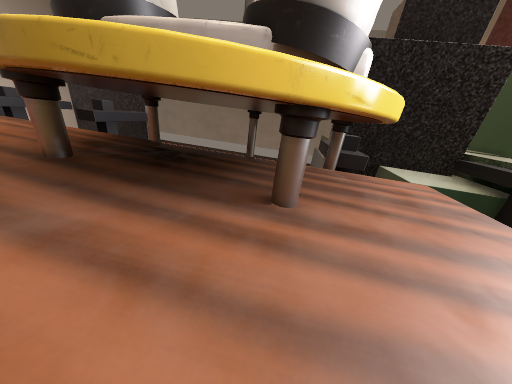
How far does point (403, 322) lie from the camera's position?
86 millimetres

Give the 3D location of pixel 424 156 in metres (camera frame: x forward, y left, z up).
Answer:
(0.711, -0.662, 0.139)

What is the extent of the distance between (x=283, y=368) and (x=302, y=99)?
137mm

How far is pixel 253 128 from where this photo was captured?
0.61 m

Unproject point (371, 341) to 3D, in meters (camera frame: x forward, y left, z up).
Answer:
(0.076, -0.049, -0.063)

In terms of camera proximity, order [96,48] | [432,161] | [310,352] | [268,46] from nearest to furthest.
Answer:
[310,352] < [96,48] < [268,46] < [432,161]

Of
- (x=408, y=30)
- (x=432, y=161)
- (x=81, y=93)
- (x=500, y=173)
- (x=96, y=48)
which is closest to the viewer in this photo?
(x=96, y=48)

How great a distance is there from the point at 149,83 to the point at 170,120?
20.821 feet

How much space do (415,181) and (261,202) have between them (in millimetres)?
631

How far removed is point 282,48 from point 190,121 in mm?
5937

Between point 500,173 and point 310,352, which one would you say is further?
point 500,173

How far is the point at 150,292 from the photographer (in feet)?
0.28

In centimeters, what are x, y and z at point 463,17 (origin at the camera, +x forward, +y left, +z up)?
(57.4, -65.8, 55.3)

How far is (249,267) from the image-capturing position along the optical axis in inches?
4.13

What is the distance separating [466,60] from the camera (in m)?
0.59

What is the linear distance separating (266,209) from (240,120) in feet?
17.69

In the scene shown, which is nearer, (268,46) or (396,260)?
(396,260)

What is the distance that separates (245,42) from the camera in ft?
0.61

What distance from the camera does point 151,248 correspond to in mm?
109

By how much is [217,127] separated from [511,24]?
5.06 metres

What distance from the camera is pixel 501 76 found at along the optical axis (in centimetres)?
58.8

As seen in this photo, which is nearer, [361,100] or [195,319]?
[195,319]

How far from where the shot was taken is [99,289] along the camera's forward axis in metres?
0.08
